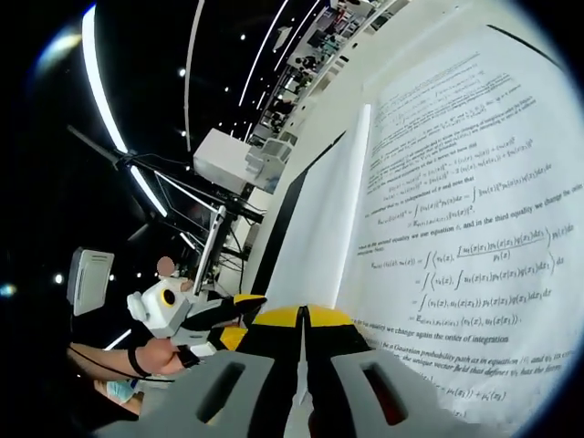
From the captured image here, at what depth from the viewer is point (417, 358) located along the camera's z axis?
50mm

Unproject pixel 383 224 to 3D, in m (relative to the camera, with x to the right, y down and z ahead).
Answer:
(0.050, 0.001, 0.107)

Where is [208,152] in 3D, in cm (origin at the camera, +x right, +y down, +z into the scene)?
(-219.1, -168.8, 404.0)

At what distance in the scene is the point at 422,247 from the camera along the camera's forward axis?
74mm

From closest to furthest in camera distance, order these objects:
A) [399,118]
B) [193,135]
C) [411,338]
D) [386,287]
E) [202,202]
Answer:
[411,338] < [386,287] < [399,118] < [202,202] < [193,135]

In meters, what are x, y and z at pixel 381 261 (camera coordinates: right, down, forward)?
(0.044, 0.021, 0.096)

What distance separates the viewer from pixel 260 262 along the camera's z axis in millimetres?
402

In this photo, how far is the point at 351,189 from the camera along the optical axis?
15.7cm

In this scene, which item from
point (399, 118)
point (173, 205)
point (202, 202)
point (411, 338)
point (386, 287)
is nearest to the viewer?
point (411, 338)

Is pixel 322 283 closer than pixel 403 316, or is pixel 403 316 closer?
pixel 403 316

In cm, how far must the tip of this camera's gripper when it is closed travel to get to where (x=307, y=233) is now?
10.9

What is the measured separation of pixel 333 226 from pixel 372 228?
0.05 meters

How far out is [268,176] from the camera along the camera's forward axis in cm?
403.7

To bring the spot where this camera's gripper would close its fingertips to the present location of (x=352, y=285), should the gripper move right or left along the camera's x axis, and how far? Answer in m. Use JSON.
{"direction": "right", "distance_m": 0.028}

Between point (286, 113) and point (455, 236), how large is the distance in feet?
17.35

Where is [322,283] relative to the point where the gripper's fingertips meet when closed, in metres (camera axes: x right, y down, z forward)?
(0.014, -0.015, 0.017)

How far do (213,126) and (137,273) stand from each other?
4.22 meters

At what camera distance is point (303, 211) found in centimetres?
27.9

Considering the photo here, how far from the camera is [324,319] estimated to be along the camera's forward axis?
90 mm

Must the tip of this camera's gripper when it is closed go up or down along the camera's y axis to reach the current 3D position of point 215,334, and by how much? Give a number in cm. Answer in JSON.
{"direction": "down", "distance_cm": 6.9}

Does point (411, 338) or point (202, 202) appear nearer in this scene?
point (411, 338)

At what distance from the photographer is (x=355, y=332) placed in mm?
77

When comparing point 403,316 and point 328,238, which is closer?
point 403,316

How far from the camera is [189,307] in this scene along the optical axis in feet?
0.78

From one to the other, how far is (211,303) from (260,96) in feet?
19.55

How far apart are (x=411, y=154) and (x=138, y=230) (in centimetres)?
201.6
